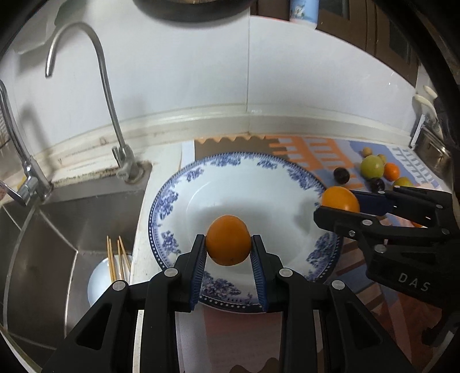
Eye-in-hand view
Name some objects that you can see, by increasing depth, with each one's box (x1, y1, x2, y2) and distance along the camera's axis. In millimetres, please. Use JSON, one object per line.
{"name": "blue and white plate", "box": [149, 152, 341, 312], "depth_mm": 207}
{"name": "green fruit", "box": [360, 155, 384, 180], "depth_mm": 223}
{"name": "dark purple fruit", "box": [333, 167, 350, 184], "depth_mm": 223}
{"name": "silver faucet", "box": [45, 22, 144, 183], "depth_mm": 235}

